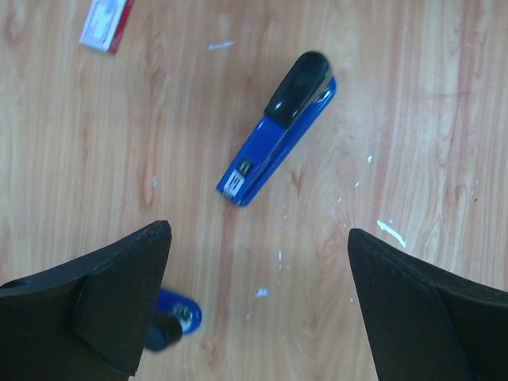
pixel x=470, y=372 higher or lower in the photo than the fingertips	lower
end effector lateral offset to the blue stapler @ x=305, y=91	3.4 cm right
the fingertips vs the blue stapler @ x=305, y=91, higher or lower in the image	lower
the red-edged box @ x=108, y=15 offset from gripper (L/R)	16.5 cm left
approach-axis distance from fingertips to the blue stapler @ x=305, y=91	13.4 cm
